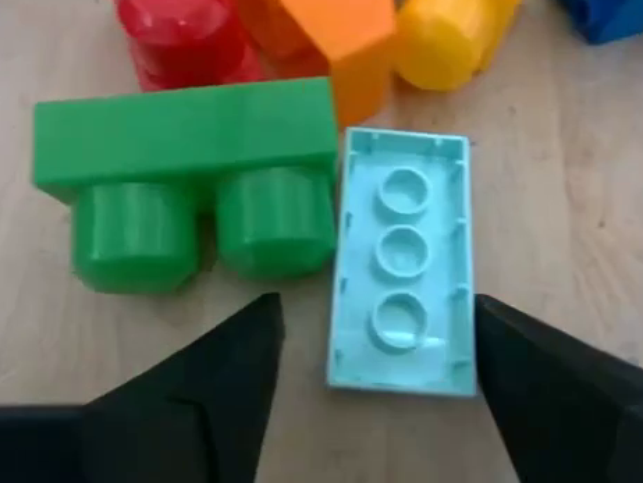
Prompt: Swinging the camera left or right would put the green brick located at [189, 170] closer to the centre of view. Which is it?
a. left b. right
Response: a. left

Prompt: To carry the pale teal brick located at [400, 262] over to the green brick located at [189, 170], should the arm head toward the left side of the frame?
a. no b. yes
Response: b. yes

